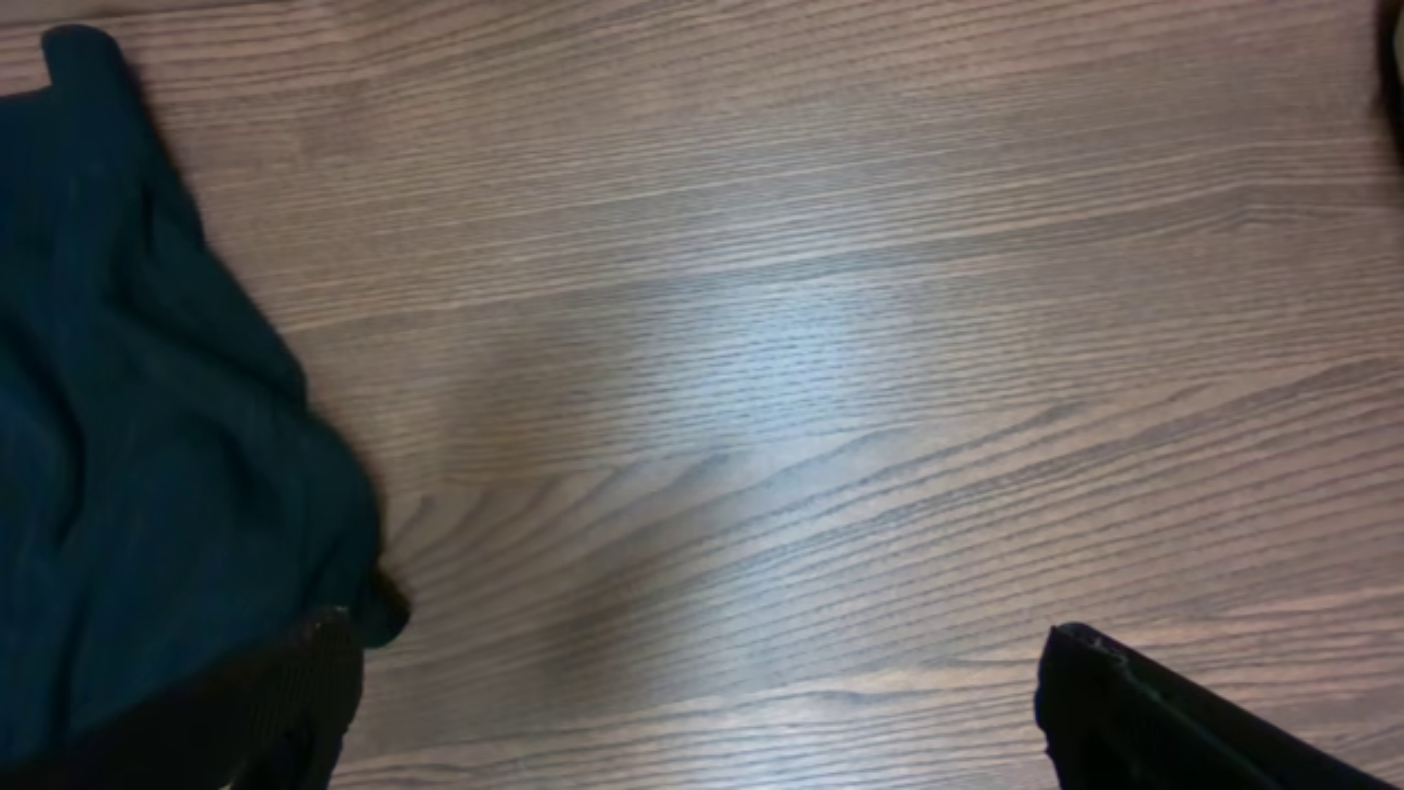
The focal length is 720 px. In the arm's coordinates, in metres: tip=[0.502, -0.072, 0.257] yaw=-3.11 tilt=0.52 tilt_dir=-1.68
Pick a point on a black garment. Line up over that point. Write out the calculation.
Black garment: at (191, 518)
Spot straight below the gripper: (662, 498)
Gap right in the image ≈ -0.207 m
Gap up in the image ≈ -0.008 m
Image right, in the arm's axes = (cos(yaw), sin(yaw)) = (cos(-3.11), sin(-3.11)) = (-1.000, -0.032)
Image up, in the arm's axes = (-sin(yaw), cos(yaw)) = (0.032, -1.000)
Move = gap right × image right + gap up × image up = -0.207 × (-1.000, -0.032) + (-0.008) × (0.032, -1.000) = (0.207, 0.015) m
Target = tip + move = (0.502, -0.072) + (0.207, 0.015) = (0.709, -0.057) m
Distance to move = √(0.207² + 0.015²) = 0.208 m
Already lined up (within 0.02 m)? 0.208 ≥ 0.02, so no
